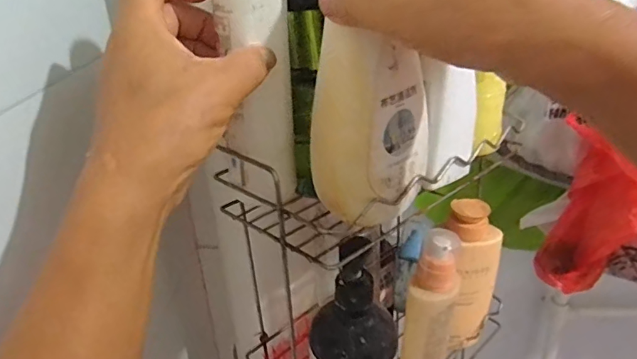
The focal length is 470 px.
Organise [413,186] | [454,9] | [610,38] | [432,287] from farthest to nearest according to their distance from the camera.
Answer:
[432,287] > [413,186] > [454,9] > [610,38]

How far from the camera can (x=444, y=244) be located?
1.328 feet

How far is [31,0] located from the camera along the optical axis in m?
0.456

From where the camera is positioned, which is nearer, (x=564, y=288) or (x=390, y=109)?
(x=390, y=109)

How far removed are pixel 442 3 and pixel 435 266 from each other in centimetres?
25.2

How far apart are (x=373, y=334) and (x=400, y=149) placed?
15.1 centimetres

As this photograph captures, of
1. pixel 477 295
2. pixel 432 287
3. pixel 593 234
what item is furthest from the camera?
pixel 593 234

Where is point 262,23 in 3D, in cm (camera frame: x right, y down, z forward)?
(-3.4, -9.4, 28.5)

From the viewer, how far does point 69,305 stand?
20.7cm

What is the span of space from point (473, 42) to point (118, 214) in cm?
18.1

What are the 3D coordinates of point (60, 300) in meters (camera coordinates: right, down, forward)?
(-0.114, 0.054, 0.206)

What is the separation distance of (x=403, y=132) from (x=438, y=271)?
15.3 centimetres

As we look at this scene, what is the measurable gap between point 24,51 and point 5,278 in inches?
10.64

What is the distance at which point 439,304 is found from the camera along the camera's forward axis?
414mm

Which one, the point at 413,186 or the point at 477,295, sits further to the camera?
the point at 477,295

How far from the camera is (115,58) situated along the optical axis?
24.7 centimetres

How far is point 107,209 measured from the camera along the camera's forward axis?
0.218m

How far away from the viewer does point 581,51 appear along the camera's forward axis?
19.2cm

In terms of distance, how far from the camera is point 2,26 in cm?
44.3

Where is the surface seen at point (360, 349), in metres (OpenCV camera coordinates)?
(0.032, 0.130, 0.362)

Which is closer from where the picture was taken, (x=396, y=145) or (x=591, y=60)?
(x=591, y=60)

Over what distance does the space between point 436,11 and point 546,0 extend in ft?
0.145

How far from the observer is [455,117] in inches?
14.08
